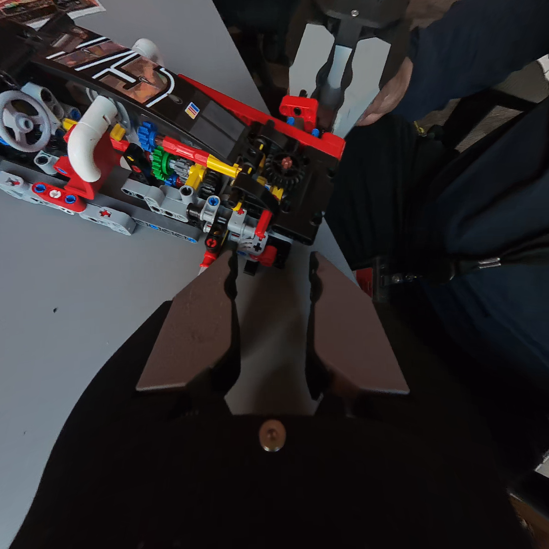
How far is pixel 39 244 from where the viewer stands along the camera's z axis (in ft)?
0.44

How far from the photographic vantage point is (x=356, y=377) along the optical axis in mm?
65

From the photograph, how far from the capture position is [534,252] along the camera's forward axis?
0.18 metres

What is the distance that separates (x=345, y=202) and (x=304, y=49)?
166mm

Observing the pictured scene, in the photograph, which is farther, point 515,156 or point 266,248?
point 515,156

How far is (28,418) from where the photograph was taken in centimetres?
11.4

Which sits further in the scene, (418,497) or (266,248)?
(266,248)

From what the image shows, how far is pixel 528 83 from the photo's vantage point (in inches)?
11.62

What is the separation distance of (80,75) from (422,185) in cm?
34.4

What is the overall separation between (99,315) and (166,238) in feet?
0.19

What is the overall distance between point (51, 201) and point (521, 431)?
43.6cm

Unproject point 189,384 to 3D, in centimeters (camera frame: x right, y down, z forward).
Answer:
(-2.3, 3.0, 6.4)

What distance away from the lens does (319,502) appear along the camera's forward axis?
0.135 feet

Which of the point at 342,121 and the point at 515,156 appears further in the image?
the point at 515,156

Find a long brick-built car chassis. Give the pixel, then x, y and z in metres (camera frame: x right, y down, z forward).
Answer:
[184,166], at (-0.048, -0.058, 0.124)

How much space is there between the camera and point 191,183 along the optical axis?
121 millimetres

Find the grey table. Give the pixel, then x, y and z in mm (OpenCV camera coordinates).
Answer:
(74, 297), at (-114, 13, 131)

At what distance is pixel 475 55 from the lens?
0.24 meters

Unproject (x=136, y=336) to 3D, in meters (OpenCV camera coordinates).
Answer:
(-0.047, 0.021, 0.078)
